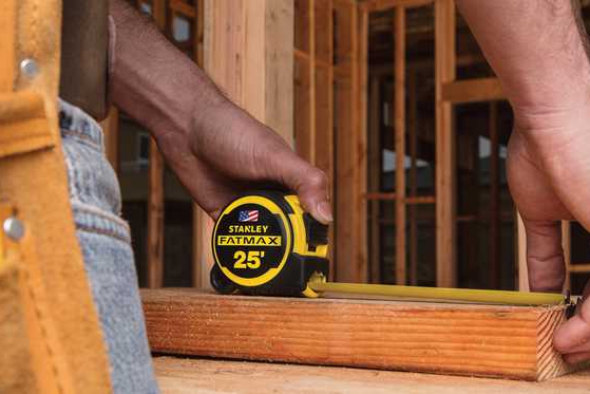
Seen from the camera, the wooden board at [360, 334] lies at a depth of 87.0 cm.
